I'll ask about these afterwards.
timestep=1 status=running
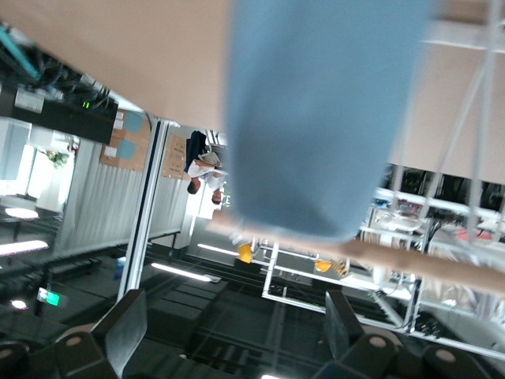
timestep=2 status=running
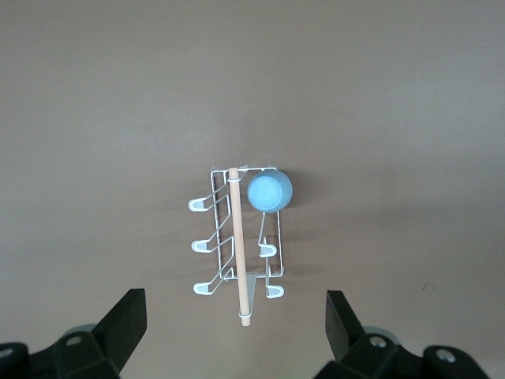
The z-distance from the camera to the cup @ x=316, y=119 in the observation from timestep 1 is 131 mm.
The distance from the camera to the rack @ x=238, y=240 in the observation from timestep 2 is 461 mm.
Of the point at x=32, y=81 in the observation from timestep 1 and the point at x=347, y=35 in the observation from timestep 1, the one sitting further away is the point at x=32, y=81 in the observation from timestep 1.
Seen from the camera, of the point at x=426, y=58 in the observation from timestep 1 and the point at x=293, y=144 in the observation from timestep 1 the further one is the point at x=426, y=58 in the observation from timestep 1.
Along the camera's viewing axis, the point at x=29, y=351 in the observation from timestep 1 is 103 mm out.
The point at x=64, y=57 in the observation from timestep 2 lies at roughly 610 mm from the camera.
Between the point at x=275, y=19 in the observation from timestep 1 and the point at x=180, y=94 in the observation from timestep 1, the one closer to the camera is the point at x=275, y=19 in the observation from timestep 1.
